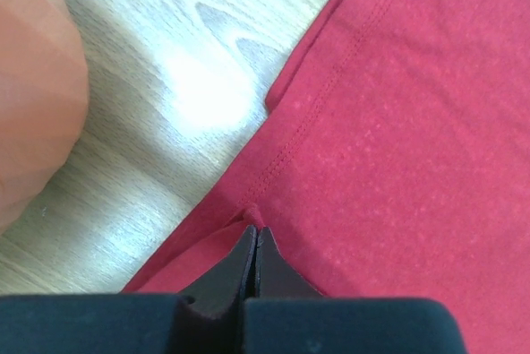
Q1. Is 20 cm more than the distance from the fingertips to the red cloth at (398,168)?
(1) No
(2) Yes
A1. (2) Yes

